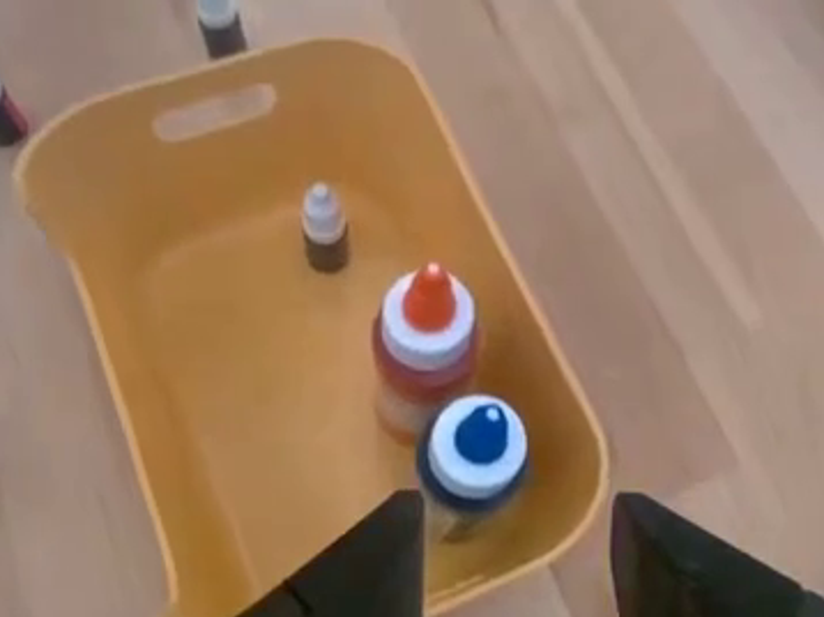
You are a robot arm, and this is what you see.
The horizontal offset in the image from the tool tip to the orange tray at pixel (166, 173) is 5 in left.
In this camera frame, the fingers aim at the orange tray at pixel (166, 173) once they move up.
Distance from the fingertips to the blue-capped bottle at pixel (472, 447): 4 in.
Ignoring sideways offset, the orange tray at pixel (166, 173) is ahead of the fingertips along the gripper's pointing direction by 8 in.
